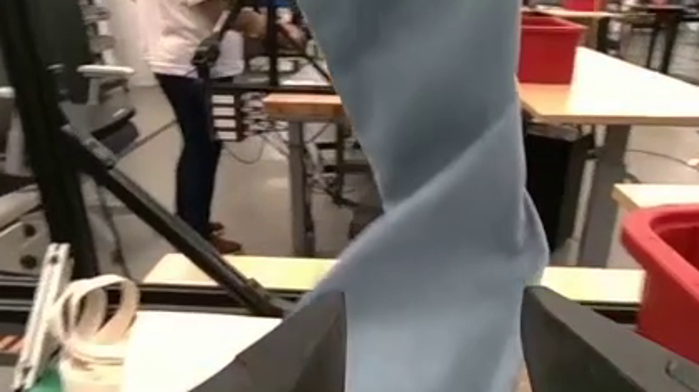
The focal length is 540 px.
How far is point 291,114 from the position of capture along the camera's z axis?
200.7 centimetres

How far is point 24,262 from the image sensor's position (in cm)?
269.9

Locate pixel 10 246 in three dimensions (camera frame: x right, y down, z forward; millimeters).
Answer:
(-1754, 263, 2878)

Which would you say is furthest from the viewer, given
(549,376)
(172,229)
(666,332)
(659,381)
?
(172,229)

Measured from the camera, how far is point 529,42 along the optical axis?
82.05 inches

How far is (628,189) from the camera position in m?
0.979

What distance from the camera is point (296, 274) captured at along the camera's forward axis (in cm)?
74.3

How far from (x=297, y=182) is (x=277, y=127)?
0.756 feet

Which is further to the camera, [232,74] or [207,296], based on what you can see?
[232,74]

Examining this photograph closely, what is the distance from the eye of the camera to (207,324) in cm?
61.3

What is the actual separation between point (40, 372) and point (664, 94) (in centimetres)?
214.0

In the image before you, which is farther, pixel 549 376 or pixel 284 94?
pixel 284 94

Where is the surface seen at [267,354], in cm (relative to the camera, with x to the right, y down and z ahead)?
(-1.1, 2.2, 7.4)

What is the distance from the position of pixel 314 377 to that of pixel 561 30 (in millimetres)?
2243

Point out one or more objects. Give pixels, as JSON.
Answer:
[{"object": "person", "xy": [201, 32]}]

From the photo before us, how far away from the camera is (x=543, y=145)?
253.3 cm

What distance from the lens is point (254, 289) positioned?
2.042ft

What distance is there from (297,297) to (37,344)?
0.945 ft
